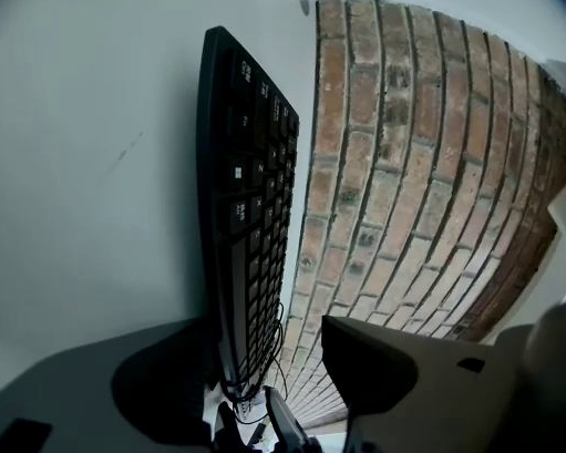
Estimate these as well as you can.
What is the depth value of the spot at (415, 269)? Use inches. Answer: 10.9 inches
Who's closer to the camera, the spot at (319, 288) or the spot at (366, 253)? Answer: the spot at (366, 253)
How far is the spot at (389, 214) from me, looking through this camera? Use inches. Answer: 10.3 inches
